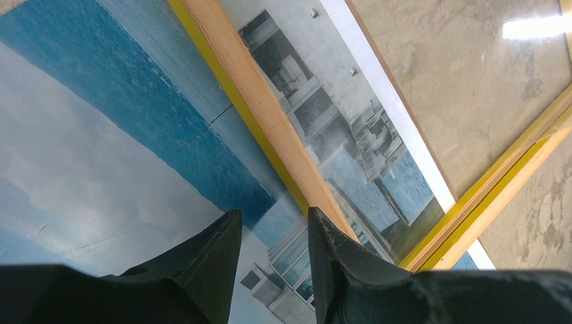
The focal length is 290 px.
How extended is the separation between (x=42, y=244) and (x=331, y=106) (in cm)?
15.9

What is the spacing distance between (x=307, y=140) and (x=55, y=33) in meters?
0.127

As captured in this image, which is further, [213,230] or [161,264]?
[213,230]

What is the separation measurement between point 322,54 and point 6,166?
0.159m

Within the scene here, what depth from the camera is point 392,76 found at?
0.194 metres

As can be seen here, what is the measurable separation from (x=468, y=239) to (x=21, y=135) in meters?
0.272

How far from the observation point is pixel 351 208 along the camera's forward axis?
19.2 centimetres

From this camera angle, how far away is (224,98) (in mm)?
150

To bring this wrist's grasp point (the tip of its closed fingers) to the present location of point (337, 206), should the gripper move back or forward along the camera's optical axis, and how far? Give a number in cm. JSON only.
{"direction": "forward", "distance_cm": 2.4}

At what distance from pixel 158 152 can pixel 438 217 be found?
20.9 centimetres

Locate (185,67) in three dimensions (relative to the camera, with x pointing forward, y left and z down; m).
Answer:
(0.140, 0.051, -0.047)

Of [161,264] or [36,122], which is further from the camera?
[36,122]

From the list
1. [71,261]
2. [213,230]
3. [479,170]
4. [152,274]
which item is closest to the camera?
[152,274]

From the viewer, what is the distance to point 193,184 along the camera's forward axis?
149 mm

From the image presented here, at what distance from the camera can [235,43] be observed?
0.427 ft

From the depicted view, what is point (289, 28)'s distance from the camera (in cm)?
16.0

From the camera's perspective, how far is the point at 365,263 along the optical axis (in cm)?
7.7

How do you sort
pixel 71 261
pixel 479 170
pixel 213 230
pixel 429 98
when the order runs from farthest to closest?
pixel 479 170 → pixel 429 98 → pixel 71 261 → pixel 213 230

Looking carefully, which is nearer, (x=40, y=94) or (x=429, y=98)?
(x=40, y=94)

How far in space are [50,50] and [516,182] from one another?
1.032ft

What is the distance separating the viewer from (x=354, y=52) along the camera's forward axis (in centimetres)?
17.9

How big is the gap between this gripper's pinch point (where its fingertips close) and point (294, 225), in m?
0.032

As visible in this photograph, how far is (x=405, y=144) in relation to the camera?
20.5 cm

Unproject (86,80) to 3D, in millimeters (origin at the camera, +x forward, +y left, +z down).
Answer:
(125, 89, -37)

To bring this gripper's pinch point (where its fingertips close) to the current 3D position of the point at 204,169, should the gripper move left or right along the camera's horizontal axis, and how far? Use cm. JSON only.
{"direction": "left", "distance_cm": 3.7}

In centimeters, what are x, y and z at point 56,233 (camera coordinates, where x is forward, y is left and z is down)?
(12.7, 10.4, 3.0)

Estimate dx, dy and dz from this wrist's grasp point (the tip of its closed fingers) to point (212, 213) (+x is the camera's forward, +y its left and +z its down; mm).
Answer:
(6, 34, 1)
